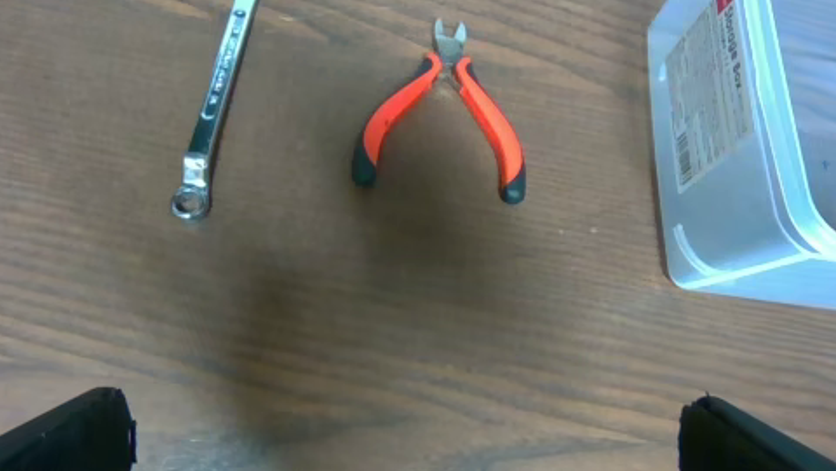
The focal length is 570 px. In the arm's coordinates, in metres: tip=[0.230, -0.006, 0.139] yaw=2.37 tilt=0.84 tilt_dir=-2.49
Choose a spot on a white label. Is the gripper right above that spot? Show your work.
White label: at (711, 112)
Going straight down, the gripper lands at: (345, 437)
Gap right in the picture ~ 0.138 m
Gap up in the picture ~ 0.123 m
Picture right, in the arm's axes = (cos(yaw), sin(yaw)) = (cos(2.37), sin(2.37)) = (-0.717, 0.697)
Picture up, in the arm's axes = (-sin(yaw), cos(yaw)) = (-0.697, -0.717)
Move = gap right * picture right + gap up * picture up = 0.138 * (-0.717, 0.697) + 0.123 * (-0.697, -0.717) = (-0.185, 0.008) m
New position = tip + move = (0.230, -0.006) + (-0.185, 0.008) = (0.045, 0.002) m
Length of the move = sqrt((-0.185)**2 + 0.008**2) = 0.185 m
Lined up (within 0.02 m)? 0.185 >= 0.02, so no
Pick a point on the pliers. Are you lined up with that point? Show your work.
Pliers: at (444, 60)
Going straight down, the gripper lands at: (345, 437)
Gap right in the picture ~ 0.044 m
Gap up in the picture ~ 0.191 m
Picture right, in the arm's axes = (cos(yaw), sin(yaw)) = (cos(2.37), sin(2.37)) = (-0.717, 0.697)
Picture up, in the arm's axes = (-sin(yaw), cos(yaw)) = (-0.697, -0.717)
Move = gap right * picture right + gap up * picture up = 0.044 * (-0.717, 0.697) + 0.191 * (-0.697, -0.717) = (-0.165, -0.106) m
New position = tip + move = (0.230, -0.006) + (-0.165, -0.106) = (0.065, -0.112) m
Length of the move = sqrt((-0.165)**2 + (-0.106)**2) = 0.196 m
Lined up (within 0.02 m)? 0.196 >= 0.02, so no
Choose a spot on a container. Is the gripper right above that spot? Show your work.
Container: at (805, 32)
Going straight down, the gripper lands at: (345, 437)
Gap right in the picture ~ 0.269 m
Gap up in the picture ~ 0.234 m
Picture right, in the arm's axes = (cos(yaw), sin(yaw)) = (cos(2.37), sin(2.37)) = (-0.717, 0.697)
Picture up, in the arm's axes = (-sin(yaw), cos(yaw)) = (-0.697, -0.717)
Move = gap right * picture right + gap up * picture up = 0.269 * (-0.717, 0.697) + 0.234 * (-0.697, -0.717) = (-0.356, 0.020) m
New position = tip + move = (0.230, -0.006) + (-0.356, 0.020) = (-0.126, 0.014) m
Length of the move = sqrt((-0.356)**2 + 0.020**2) = 0.357 m
Lined up (within 0.02 m)? 0.357 >= 0.02, so no
